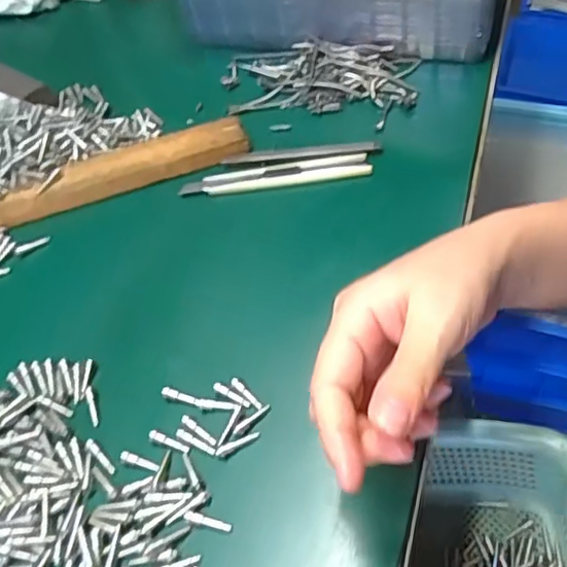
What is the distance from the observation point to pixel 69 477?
1.160 feet

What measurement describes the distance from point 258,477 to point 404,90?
33.6 centimetres

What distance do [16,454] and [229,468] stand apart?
120mm

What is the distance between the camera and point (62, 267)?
1.494 ft

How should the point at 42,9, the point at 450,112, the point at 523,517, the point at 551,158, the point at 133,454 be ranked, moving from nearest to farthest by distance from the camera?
the point at 133,454
the point at 523,517
the point at 450,112
the point at 42,9
the point at 551,158

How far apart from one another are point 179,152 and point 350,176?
0.13 metres

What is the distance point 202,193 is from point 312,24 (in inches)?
7.61

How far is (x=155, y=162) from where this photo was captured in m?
0.48

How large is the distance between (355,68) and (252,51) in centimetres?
11.0

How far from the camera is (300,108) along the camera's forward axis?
1.694 feet

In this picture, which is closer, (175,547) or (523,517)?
(175,547)

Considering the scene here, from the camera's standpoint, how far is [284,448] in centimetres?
34.5

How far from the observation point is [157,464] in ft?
1.15

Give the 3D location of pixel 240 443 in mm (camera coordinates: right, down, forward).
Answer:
(-22, 86, 349)

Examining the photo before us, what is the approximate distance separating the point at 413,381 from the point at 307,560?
0.12 metres

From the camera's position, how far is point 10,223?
47.4cm

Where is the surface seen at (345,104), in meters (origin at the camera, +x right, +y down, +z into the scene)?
(0.052, -0.151, 0.511)

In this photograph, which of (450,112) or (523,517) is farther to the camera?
(450,112)

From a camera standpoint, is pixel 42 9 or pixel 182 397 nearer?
pixel 182 397

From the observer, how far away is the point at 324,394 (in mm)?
256

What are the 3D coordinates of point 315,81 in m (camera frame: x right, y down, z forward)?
(0.028, -0.173, 0.521)

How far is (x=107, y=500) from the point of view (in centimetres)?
34.4

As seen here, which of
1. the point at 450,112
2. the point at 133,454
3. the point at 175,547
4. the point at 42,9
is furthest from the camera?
the point at 42,9
